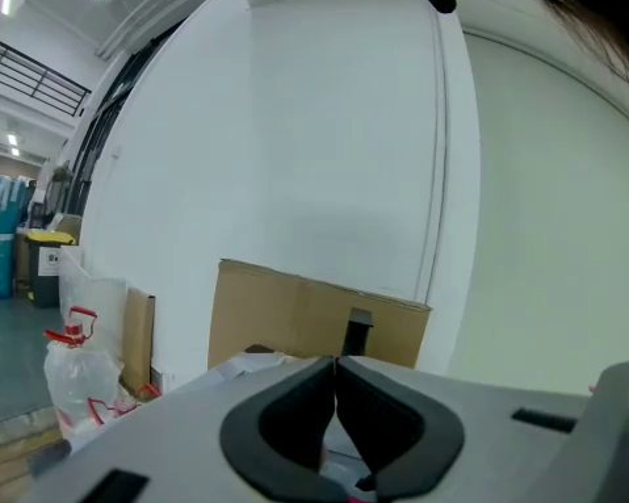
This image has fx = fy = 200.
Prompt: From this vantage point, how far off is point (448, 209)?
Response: 43.1 centimetres

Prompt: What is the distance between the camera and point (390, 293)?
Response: 46.7 centimetres

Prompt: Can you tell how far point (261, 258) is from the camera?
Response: 58.0 centimetres

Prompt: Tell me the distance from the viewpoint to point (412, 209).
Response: 47.9 centimetres

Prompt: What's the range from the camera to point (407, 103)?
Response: 51.9 centimetres

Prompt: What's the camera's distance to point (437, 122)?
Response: 48.3 centimetres

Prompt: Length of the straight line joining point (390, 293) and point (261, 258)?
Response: 37.6 centimetres

